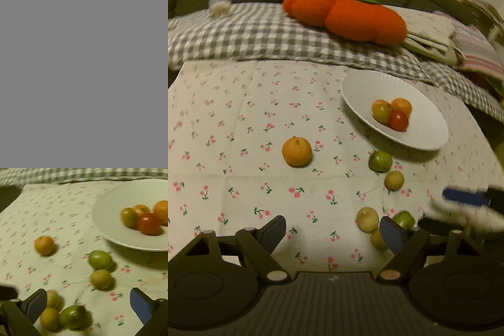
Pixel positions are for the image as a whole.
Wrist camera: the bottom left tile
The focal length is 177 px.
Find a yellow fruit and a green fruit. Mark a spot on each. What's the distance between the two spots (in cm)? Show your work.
Yellow fruit: at (101, 279), depth ≈ 22.0 cm
Green fruit: at (100, 260), depth ≈ 24.2 cm
Offset across the image ≈ 2.2 cm
Depth offset = 24.2 - 22.0 = 2.2 cm
Total distance = √(offset across the image² + depth offset²) = √(2.2² + 2.2²) = 3.1 cm
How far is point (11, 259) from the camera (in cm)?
32.2
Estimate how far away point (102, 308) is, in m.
0.21
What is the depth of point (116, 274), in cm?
24.3
